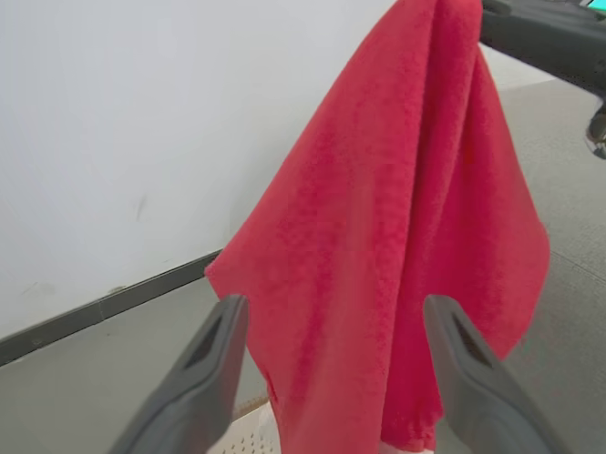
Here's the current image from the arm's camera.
Query: Please tell me the depth of the clothing at x=392, y=205 as seen from the camera. A rough figure will do. Use a full sentence.
Result: The camera is separated from the clothing at x=392, y=205 by 15 centimetres.
Query: What's farther from the viewpoint: the spot at pixel x=519, y=303 or the spot at pixel x=132, y=357? Use a full sentence.
Result: When the spot at pixel x=519, y=303 and the spot at pixel x=132, y=357 are compared by camera distance, the farther is the spot at pixel x=132, y=357.
Query: Estimate the real-world distance between the spot at pixel x=114, y=246 and the clothing at x=392, y=205. A rough figure will do. Use a full sentence.
Result: In the real scene, the spot at pixel x=114, y=246 and the clothing at x=392, y=205 are separated by 68 centimetres, point to point.
